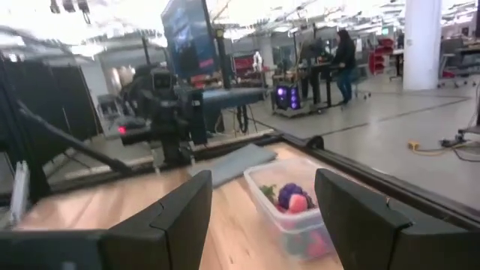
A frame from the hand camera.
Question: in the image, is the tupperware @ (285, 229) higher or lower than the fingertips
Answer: In the image, the tupperware @ (285, 229) appears lower than the fingertips.

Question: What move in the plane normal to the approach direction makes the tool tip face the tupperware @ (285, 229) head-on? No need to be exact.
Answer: I'd say 0.04 m to the right and 0.16 m down.

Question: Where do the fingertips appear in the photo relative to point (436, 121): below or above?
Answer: In the photo, the fingertips are below point (436, 121).

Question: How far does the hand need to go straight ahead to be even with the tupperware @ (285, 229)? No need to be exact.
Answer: 0.15 m from the fingertips.

